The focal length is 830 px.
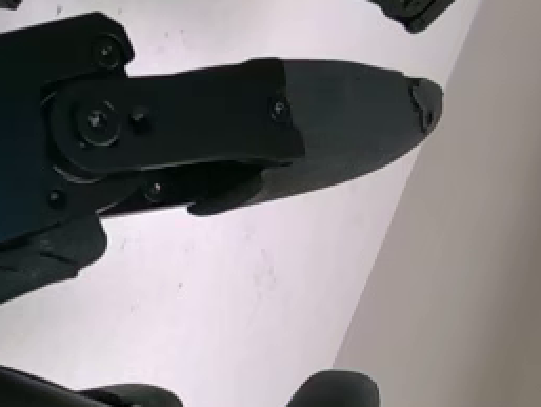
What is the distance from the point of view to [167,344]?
0.419 meters

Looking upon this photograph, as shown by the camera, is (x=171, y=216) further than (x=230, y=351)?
No

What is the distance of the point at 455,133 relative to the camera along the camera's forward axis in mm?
871

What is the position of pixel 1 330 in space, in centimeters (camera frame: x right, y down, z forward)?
(-9.7, 4.5, 28.7)

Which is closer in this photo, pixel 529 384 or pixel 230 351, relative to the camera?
pixel 230 351

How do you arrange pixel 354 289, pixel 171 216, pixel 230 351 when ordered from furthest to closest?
1. pixel 354 289
2. pixel 230 351
3. pixel 171 216

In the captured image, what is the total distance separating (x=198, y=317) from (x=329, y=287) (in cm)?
24.1

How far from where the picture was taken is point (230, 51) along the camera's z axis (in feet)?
1.295

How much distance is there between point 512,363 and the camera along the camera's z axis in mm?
858

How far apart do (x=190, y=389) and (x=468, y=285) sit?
1.537 ft

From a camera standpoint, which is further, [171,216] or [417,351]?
[417,351]

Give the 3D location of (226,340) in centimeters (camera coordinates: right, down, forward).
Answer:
(-2.7, 8.1, 49.1)

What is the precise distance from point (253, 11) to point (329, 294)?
1.064ft

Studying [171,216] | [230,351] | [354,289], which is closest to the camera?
[171,216]

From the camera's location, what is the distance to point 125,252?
35.6 centimetres

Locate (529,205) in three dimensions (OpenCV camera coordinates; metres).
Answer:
(0.268, 0.003, 0.912)

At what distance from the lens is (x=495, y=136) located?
896 millimetres

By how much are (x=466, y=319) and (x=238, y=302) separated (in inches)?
16.77

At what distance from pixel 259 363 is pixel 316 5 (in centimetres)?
23.8

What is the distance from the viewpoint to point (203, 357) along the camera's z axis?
46.6cm

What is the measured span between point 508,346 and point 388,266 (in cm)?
16.2

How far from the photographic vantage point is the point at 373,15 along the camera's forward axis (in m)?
0.577

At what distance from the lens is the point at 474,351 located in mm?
860
